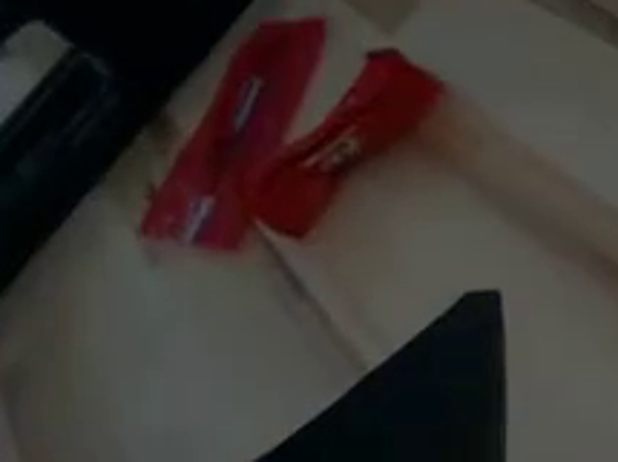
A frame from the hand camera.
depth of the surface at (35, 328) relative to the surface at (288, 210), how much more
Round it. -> 10cm
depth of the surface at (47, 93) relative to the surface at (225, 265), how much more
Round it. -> 12cm
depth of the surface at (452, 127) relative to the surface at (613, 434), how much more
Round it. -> 9cm
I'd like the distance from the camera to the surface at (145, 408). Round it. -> 39cm
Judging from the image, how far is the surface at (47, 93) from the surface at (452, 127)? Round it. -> 25cm
